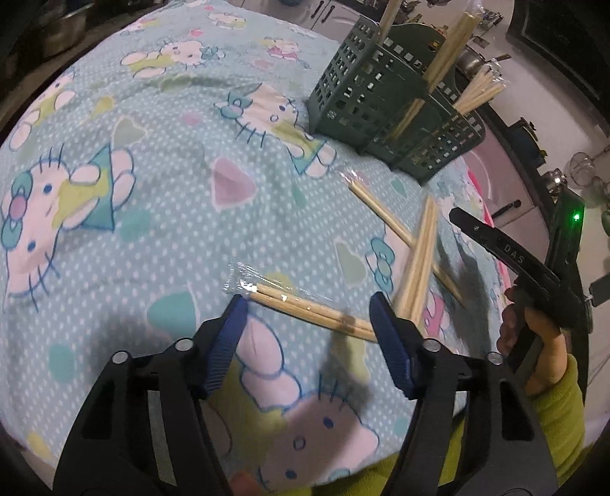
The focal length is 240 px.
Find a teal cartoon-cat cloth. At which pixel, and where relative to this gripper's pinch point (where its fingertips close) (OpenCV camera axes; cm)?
(153,191), offset (-8.6, -6.4, -1.8)

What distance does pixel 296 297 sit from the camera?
0.423 ft

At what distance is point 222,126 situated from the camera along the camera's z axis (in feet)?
0.51

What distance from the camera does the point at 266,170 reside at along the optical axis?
0.512ft

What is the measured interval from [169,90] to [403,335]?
0.24m

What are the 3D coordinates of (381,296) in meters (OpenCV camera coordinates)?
(0.038, 0.026, 0.109)

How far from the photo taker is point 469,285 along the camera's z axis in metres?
0.23

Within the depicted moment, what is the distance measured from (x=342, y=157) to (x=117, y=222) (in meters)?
0.19

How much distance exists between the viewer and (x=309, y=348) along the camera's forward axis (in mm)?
120

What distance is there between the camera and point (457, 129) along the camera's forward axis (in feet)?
0.62

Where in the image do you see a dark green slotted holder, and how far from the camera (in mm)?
(381, 107), 178 mm

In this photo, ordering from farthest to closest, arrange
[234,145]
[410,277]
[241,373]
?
[410,277] → [234,145] → [241,373]

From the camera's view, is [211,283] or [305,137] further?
[305,137]

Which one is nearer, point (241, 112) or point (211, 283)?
point (211, 283)

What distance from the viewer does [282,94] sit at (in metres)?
0.21

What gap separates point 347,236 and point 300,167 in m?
0.06

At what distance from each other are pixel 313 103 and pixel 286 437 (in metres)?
0.27

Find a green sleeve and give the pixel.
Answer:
[559,410]

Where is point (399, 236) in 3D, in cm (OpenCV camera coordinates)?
(8.4, -0.6, 19.8)

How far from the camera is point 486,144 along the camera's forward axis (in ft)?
1.64
